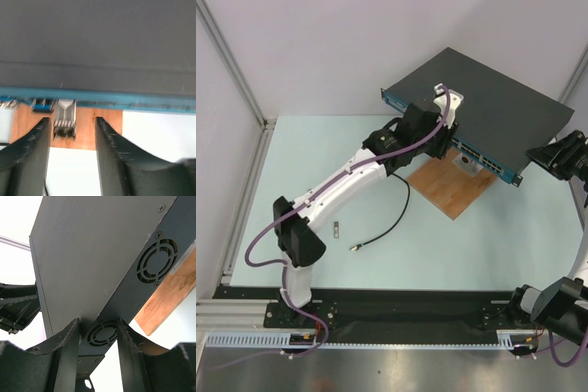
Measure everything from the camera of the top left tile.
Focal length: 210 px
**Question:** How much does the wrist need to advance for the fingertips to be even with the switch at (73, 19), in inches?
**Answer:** Around 1.8 inches

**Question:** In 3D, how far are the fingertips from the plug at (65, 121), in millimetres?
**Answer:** Around 15 millimetres

